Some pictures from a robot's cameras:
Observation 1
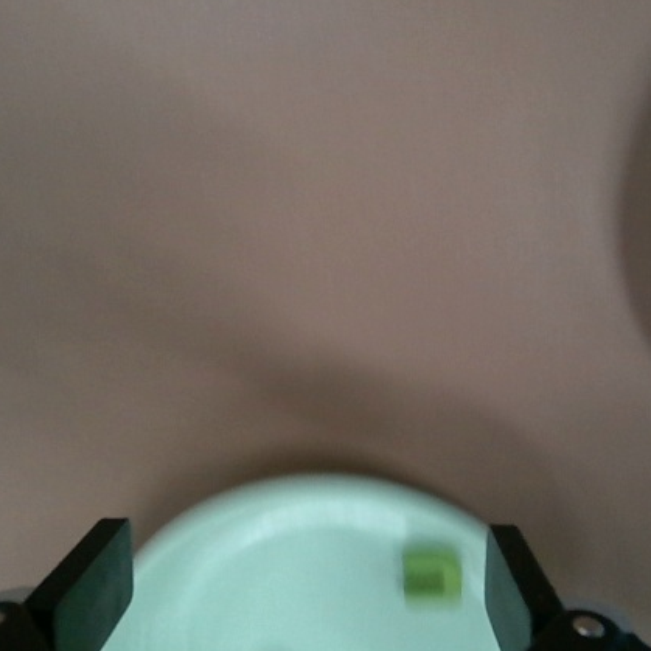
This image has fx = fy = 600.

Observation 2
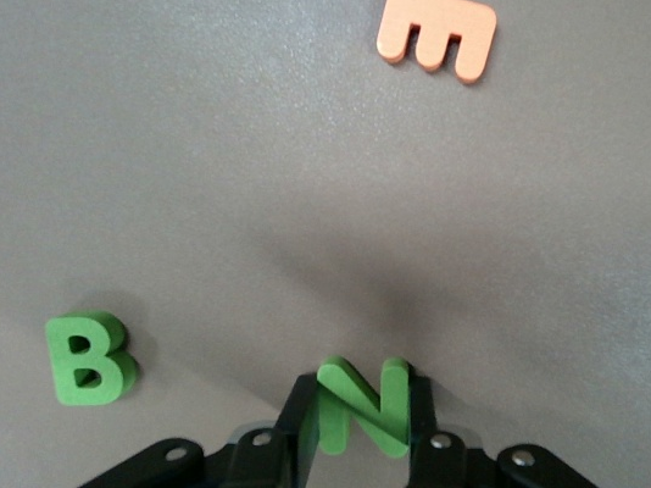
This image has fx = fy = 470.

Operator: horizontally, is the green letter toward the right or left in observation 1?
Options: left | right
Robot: right
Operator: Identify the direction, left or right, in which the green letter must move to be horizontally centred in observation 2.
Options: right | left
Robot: right
